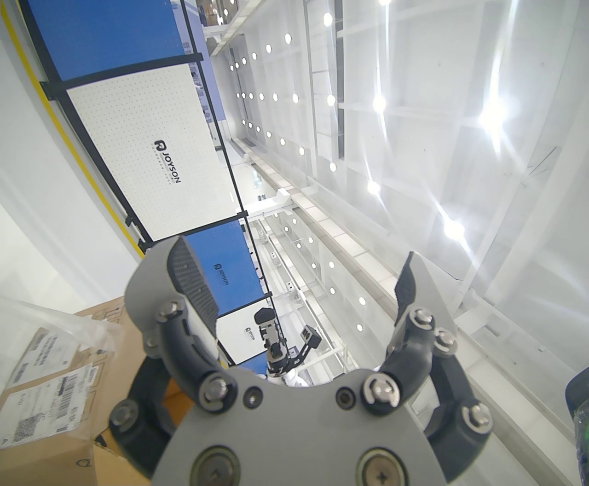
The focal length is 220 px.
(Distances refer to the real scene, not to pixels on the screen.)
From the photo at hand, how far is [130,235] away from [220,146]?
126.6cm

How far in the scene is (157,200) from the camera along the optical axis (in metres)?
2.15

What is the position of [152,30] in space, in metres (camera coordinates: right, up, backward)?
(-1.119, 1.592, -1.502)

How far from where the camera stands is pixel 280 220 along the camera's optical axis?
50.193 feet

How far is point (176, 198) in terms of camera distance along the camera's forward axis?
7.283ft

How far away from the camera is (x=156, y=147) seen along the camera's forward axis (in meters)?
1.92

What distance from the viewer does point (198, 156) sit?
2104 mm

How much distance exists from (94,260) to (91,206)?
1.558 feet

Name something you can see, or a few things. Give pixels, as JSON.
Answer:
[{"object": "labelled carton", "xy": [49, 367]}]

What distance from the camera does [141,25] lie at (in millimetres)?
1461

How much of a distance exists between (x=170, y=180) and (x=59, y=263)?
1.18 m

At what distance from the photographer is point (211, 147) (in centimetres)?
210.9

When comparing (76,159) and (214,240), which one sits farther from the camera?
(214,240)

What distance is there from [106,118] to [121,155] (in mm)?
303

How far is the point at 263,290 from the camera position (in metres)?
3.45

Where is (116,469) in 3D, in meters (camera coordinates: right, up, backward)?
(-0.185, -0.227, -0.193)

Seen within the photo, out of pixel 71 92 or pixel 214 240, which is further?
pixel 214 240

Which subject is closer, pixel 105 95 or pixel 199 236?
pixel 105 95
